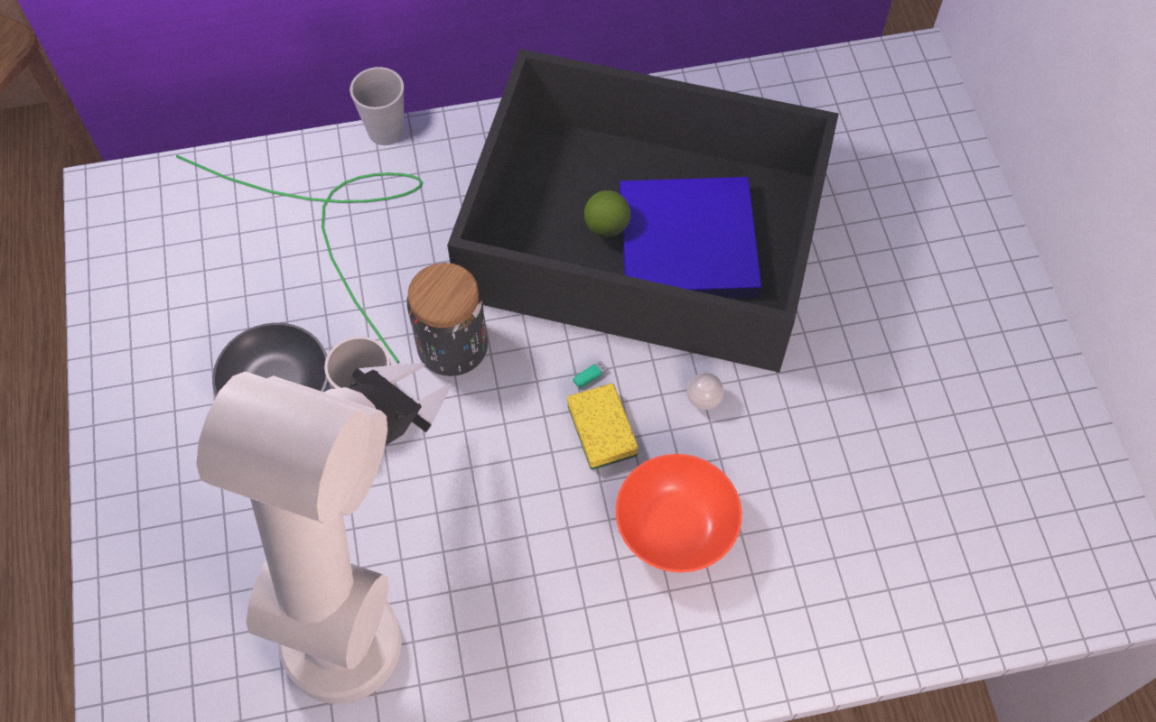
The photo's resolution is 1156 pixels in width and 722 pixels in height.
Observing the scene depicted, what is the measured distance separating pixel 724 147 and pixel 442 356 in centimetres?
46.8

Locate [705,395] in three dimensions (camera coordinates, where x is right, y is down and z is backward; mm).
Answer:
(145, 40, -1473)

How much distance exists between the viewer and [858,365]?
153.4 centimetres

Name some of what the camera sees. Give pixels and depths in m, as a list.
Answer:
- bowl (678, 513): 1.442 m
- jar (447, 319): 1.416 m

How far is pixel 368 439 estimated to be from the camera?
3.654 feet

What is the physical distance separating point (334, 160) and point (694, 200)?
468mm

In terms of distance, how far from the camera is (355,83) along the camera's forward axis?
1630 mm

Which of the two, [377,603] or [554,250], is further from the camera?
[554,250]

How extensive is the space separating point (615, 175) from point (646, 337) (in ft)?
0.80

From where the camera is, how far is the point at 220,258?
1.61 metres

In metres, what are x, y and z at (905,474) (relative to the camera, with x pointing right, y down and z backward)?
(0.371, 0.128, -1.468)

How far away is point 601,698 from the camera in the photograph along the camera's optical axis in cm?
135.0

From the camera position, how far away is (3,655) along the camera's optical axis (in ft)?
6.81

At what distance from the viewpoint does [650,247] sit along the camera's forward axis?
1.58 meters

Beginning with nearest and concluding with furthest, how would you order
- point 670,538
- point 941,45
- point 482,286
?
point 670,538, point 482,286, point 941,45

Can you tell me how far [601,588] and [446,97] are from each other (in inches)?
34.95

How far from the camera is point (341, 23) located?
1.79 metres

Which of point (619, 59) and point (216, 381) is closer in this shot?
point (216, 381)
